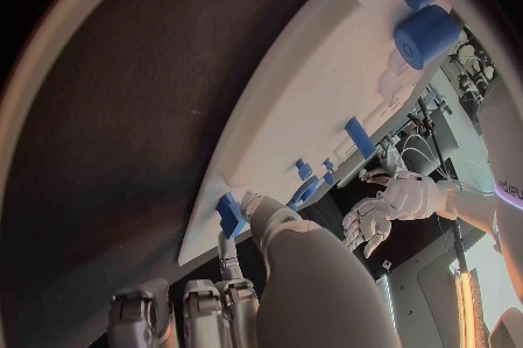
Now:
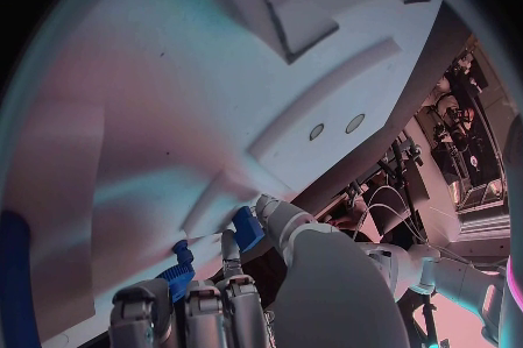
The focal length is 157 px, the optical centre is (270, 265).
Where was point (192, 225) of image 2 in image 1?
[337, 151]
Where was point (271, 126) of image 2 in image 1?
[369, 115]
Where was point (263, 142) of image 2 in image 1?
[366, 121]
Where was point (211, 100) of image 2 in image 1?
[363, 110]
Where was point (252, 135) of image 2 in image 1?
[364, 118]
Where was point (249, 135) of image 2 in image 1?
[363, 118]
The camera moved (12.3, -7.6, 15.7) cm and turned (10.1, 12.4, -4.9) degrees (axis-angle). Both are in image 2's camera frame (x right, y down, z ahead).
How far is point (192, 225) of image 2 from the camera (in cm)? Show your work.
Same point in image 1: (337, 151)
Lens distortion: too large to triangulate
Depth by eye ≈ 10.2 cm
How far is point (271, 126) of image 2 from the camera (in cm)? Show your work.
Same point in image 1: (369, 115)
Lens distortion: too large to triangulate
Depth by eye ≈ 7.6 cm
